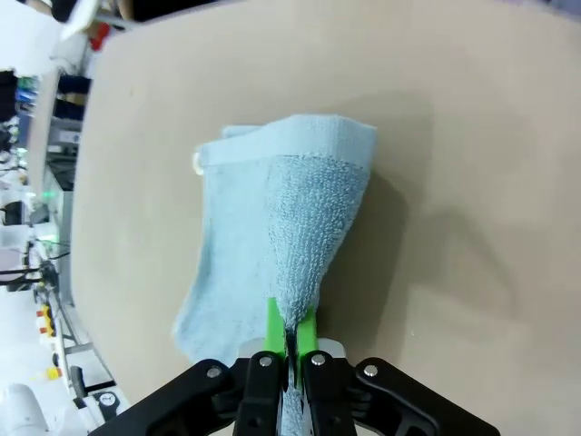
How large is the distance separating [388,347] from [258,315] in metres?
0.094

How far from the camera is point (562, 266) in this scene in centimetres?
12.0

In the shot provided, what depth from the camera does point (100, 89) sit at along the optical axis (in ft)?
1.636

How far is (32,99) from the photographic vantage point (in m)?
1.532

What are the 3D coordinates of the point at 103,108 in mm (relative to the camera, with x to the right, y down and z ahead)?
(-329, -202, 481)

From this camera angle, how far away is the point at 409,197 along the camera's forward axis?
0.560ft

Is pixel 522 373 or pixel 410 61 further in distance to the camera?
pixel 410 61

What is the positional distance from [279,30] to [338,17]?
5.4 cm

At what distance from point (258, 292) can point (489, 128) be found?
0.180m

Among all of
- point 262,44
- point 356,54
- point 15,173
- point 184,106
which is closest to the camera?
point 356,54

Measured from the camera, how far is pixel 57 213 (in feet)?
4.379

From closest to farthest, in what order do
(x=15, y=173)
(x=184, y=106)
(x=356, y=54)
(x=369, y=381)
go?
1. (x=369, y=381)
2. (x=356, y=54)
3. (x=184, y=106)
4. (x=15, y=173)

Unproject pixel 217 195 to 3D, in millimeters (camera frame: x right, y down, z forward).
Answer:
(-59, -23, 253)

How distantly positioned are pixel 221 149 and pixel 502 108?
0.194 meters

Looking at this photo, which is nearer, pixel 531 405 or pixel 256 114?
pixel 531 405

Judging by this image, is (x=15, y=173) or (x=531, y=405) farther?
(x=15, y=173)

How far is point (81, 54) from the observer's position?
9.956ft

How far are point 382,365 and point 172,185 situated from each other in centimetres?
28.6

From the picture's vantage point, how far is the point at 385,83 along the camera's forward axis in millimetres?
174

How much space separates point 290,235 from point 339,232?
0.021 metres

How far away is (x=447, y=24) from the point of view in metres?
0.146

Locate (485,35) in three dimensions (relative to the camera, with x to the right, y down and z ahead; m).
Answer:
(0.103, -0.101, 0.133)

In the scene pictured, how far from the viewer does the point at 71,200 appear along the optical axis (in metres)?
1.304
